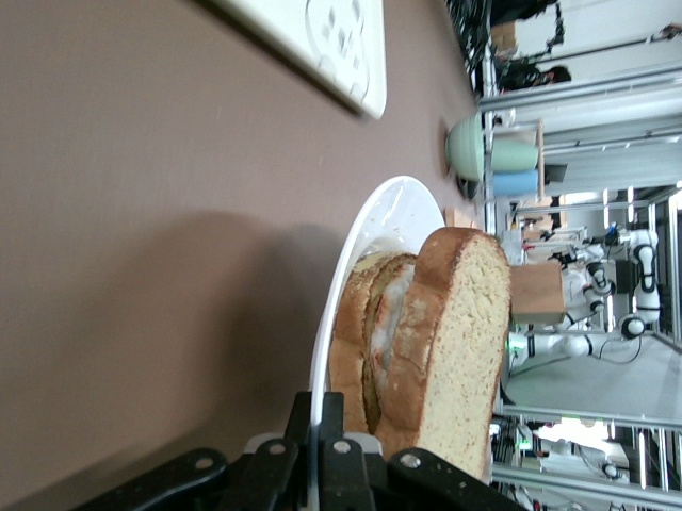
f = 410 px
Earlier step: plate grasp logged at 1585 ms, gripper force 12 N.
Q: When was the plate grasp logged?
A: The plate grasp was logged at 1585 ms.
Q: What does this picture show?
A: A black gripper holds the rim of a white plate with slices of bread on it, above a brownish tabletop in a robot lab.
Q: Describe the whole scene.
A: The view is turned sideways, with a gripper at the edge holding a white plate of bread over a plain brownish table. A white object with a line drawing on it sits near another edge of the table. Behind are metal frames, white robot arms, bright lights and some greenish and blue containers.
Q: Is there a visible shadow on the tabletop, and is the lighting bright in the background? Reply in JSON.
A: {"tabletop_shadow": true, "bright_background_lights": true}
Q: What is the depth separation between the surface at (x=113, y=269) and the plate located at (x=389, y=213), the farther of the two?
A: Approximately 0.09 meters
